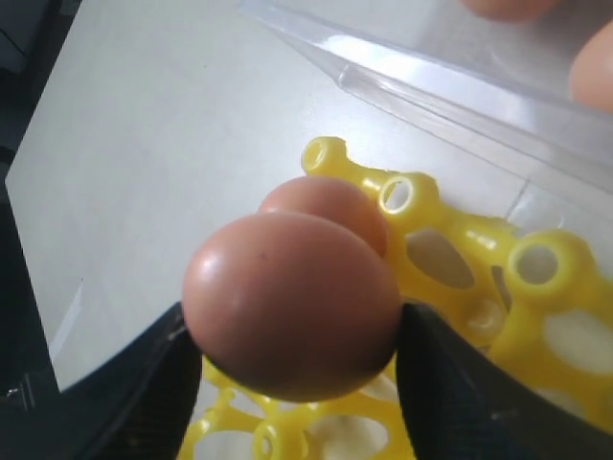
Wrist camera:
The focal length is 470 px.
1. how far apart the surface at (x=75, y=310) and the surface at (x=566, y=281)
About 15.9 inches
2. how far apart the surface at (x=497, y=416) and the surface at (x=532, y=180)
About 4.7 inches
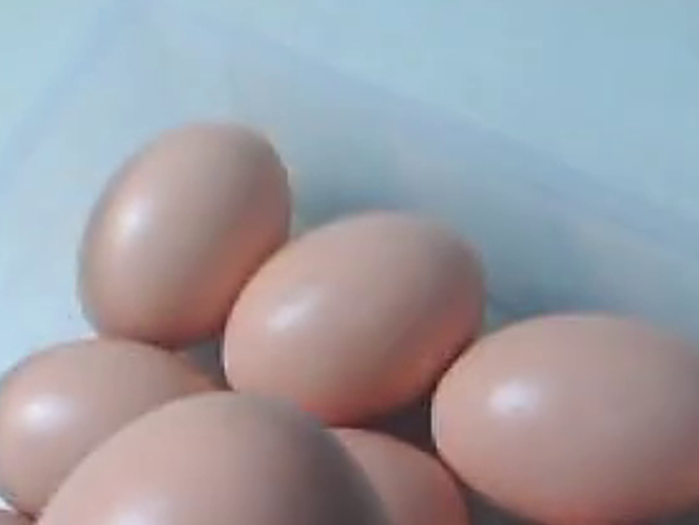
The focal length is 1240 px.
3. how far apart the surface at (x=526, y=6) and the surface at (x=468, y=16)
About 0.6 inches
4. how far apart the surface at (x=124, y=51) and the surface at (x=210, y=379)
About 3.0 inches
